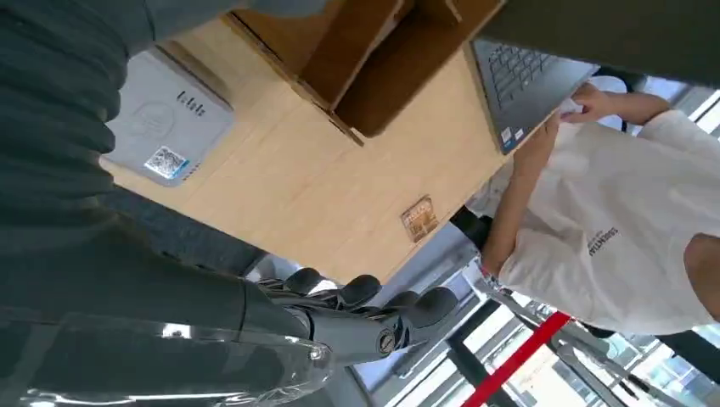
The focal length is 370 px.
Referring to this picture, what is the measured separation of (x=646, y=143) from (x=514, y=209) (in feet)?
1.245

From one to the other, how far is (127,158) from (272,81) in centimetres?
13.3

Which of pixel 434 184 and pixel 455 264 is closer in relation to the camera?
pixel 434 184

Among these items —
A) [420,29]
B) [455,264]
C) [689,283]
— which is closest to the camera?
[420,29]

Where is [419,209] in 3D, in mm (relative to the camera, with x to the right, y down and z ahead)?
(92, 5, 578)

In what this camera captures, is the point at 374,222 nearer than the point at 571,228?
Yes

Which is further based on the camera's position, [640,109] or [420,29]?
[640,109]

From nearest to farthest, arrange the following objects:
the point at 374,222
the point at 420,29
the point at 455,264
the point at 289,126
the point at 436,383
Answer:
1. the point at 420,29
2. the point at 289,126
3. the point at 374,222
4. the point at 455,264
5. the point at 436,383

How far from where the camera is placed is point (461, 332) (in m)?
3.592

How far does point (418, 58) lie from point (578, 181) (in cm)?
81.6

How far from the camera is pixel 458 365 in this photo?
3530 mm

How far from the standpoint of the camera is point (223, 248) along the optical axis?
1417 millimetres

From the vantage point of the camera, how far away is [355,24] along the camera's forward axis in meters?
0.241

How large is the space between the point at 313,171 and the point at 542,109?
0.404m

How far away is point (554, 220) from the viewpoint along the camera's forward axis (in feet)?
2.808

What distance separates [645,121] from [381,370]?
9.182ft

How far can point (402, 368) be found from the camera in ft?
10.954

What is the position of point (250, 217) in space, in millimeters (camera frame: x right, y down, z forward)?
(-121, 12, 404)

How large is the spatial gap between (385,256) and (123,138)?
43.0 cm

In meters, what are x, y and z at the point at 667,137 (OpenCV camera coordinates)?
(0.743, -0.166, 0.879)

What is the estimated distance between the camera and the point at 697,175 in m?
0.807

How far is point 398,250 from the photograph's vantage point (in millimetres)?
627

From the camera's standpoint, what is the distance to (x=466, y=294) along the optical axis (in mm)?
3170
